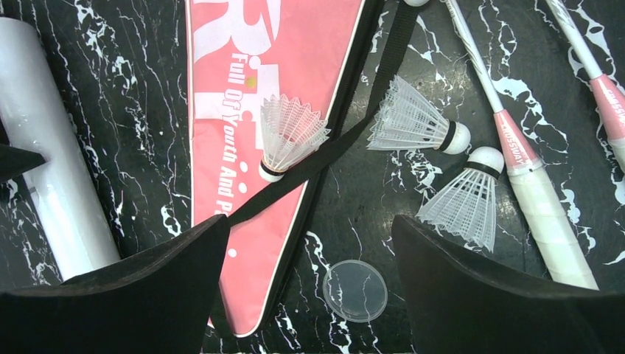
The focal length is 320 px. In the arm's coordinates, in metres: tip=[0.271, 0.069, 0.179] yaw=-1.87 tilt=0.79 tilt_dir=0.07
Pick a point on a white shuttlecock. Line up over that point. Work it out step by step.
White shuttlecock: pixel (410, 127)
Spot straight below the gripper: (372, 178)
Error right in the picture ~ 0.036 m
Error up in the picture ~ 0.047 m
Picture right, in the arm's axes = (cos(yaw), sin(yaw)) = (cos(-1.87), sin(-1.87)) = (-0.295, -0.956)
Picture up, in the arm's axes = (-sin(yaw), cos(yaw)) = (0.956, -0.295)
Move = error right * picture right + error up * picture up = 0.036 * (-0.295, -0.956) + 0.047 * (0.956, -0.295) = (0.034, -0.048) m
Goal = tip + move = (0.271, 0.069) + (0.034, -0.048) = (0.305, 0.021) m
Distance to move = sqrt(0.034**2 + (-0.048)**2) = 0.059 m
Already lined up (within 0.02 m)? 0.059 >= 0.02, so no
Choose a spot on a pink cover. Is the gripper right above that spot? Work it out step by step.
Pink cover: pixel (608, 96)
Spot straight below the gripper: (372, 178)
Error right in the picture ~ 0.165 m
Error up in the picture ~ 0.068 m
Picture right, in the arm's axes = (cos(yaw), sin(yaw)) = (cos(-1.87), sin(-1.87)) = (-0.295, -0.956)
Picture up, in the arm's axes = (-sin(yaw), cos(yaw)) = (0.956, -0.295)
Move = error right * picture right + error up * picture up = 0.165 * (-0.295, -0.956) + 0.068 * (0.956, -0.295) = (0.016, -0.178) m
Goal = tip + move = (0.271, 0.069) + (0.016, -0.178) = (0.287, -0.109) m
Distance to move = sqrt(0.016**2 + (-0.178)**2) = 0.179 m
Lined up (within 0.02 m)? 0.179 >= 0.02, so no
